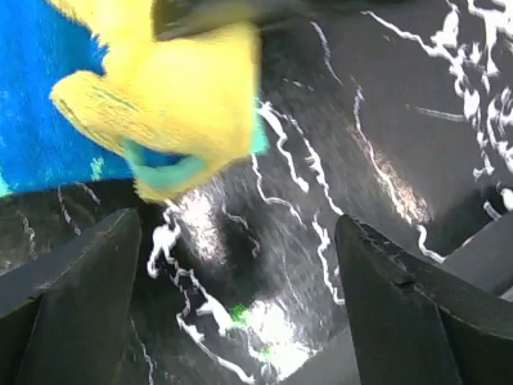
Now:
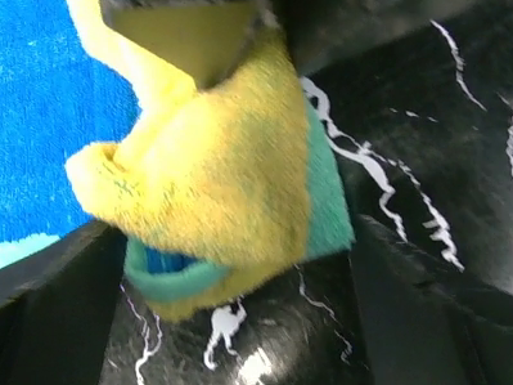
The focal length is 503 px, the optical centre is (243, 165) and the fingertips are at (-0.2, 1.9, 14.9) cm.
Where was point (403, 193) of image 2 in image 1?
[292, 138]
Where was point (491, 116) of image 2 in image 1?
[345, 89]
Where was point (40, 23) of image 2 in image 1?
out of view
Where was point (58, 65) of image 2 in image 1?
out of view
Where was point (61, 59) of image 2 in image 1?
out of view
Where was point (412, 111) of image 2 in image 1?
[298, 82]
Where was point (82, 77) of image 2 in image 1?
[7, 10]
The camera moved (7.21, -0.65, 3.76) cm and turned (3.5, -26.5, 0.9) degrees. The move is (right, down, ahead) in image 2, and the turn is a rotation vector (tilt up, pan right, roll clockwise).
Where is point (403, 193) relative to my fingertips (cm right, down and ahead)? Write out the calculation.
Match in image 1: (292, 138)
Lens distortion: small
Without the rotation = (292, 138) rotated by (-3.5, 26.5, -0.9) degrees = (558, 164)
Parallax in x = 558 − 403 = 155 px
Pixels from centre = 558 − 243 = 315 px
Depth = (focal length × move right − pixels from centre × move ahead) / parallax = (503 × 7.21 − 315 × 3.76) / 155 = (3626.63 − 1184.4) / 155 = 2442.23 / 155 = 15.8 cm
Right of the camera = (x − centre x) × depth / focal length = (403 − 243) × 15.8 / 503 = 5.0 cm
Down from the camera = (y − centre y) × depth / focal length = (193 − 165) × 15.8 / 503 = 0.9 cm
From the fingertips = (right, down, depth) − fingertips = (5.0, 0.9, 15.8) − (-0.2, 1.9, 14.9) = (5.2, -1.0, 0.9) cm
Would closing now pinch that exact spot? no
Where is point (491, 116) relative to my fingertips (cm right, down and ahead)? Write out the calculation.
Match in image 1: (345, 89)
Lens distortion: small
Without the rotation = (345, 89) rotated by (-3.5, 26.5, -0.9) degrees = (632, 102)
Parallax in x = 632 − 491 = 141 px
Pixels from centre = 632 − 243 = 389 px
Depth = (focal length × move right − pixels from centre × move ahead) / parallax = (503 × 7.21 − 389 × 3.76) / 141 = (3626.63 − 1462.64) / 141 = 2163.99 / 141 = 15.3 cm
Right of the camera = (x − centre x) × depth / focal length = (491 − 243) × 15.3 / 503 = 7.5 cm
Down from the camera = (y − centre y) × depth / focal length = (116 − 165) × 15.3 / 503 = -1.5 cm
From the fingertips = (right, down, depth) − fingertips = (7.5, -1.5, 15.3) − (-0.2, 1.9, 14.9) = (7.7, -3.4, 0.4) cm
Would closing now pinch that exact spot? no
